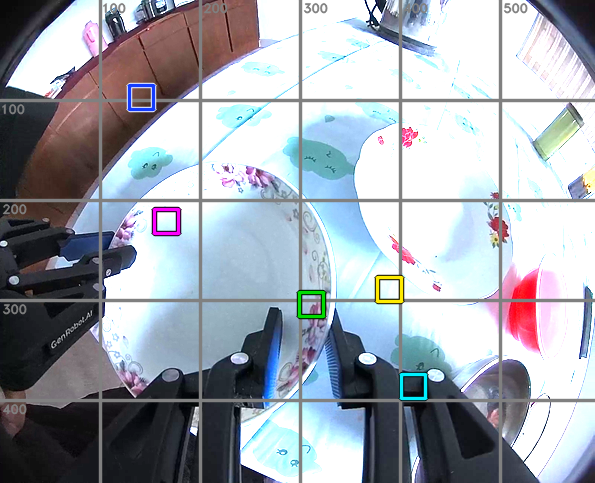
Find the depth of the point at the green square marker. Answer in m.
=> 0.127 m
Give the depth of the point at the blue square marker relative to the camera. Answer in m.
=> 1.077 m
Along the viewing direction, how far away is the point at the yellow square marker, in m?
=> 0.169 m
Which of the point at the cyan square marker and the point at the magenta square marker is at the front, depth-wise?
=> the point at the cyan square marker
